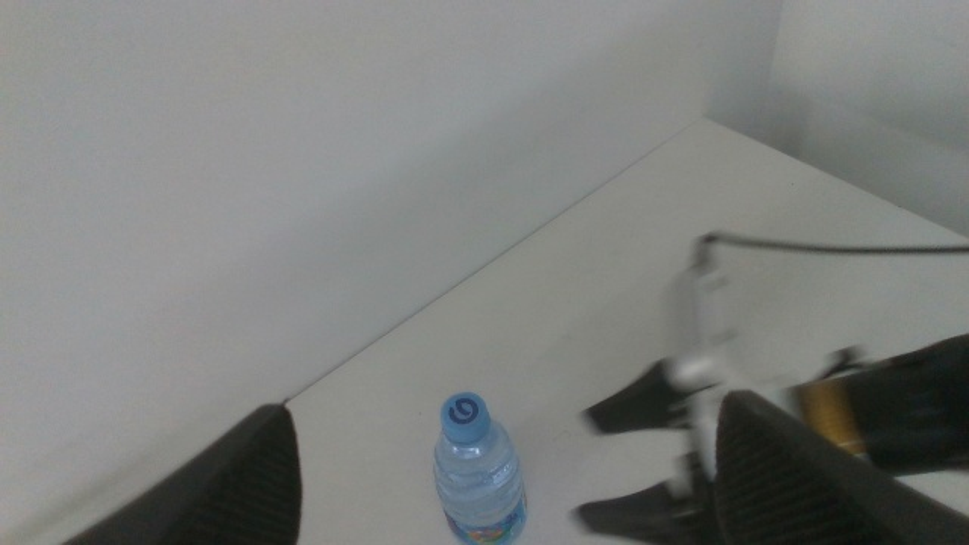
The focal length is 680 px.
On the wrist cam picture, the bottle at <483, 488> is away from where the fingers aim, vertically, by ten inches down.
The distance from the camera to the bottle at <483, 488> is nineteen inches.
